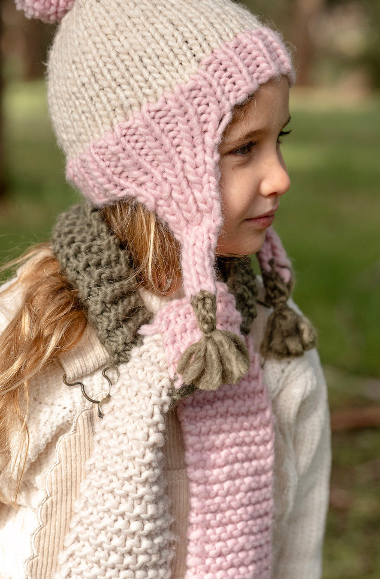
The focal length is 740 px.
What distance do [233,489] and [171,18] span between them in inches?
36.7

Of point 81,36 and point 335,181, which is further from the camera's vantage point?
point 335,181

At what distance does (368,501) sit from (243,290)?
5.55ft

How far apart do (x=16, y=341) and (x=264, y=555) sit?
2.24 ft

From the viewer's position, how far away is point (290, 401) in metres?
1.69

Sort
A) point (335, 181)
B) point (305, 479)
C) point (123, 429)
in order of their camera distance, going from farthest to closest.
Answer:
point (335, 181)
point (305, 479)
point (123, 429)

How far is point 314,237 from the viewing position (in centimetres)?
565

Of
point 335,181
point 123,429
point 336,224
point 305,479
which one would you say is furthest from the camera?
point 335,181

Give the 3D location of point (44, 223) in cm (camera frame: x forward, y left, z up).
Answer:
(499, 99, 45)

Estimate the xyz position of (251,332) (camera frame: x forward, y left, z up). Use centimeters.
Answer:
(171, -14, -10)

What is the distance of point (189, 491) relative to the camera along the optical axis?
1504mm

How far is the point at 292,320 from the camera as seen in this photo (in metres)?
1.63

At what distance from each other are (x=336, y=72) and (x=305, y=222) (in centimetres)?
1772

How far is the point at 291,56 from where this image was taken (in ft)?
5.00

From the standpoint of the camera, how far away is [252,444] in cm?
153

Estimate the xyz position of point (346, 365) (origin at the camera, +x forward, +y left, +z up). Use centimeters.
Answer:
(389, -81, -39)

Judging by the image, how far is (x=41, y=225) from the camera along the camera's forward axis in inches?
195

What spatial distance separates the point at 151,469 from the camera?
1.37 metres

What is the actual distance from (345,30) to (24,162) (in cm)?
1923

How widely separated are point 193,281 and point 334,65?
900 inches

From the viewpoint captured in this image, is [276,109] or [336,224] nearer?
[276,109]

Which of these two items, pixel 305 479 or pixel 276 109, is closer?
pixel 276 109

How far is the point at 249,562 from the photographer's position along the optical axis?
60.1 inches
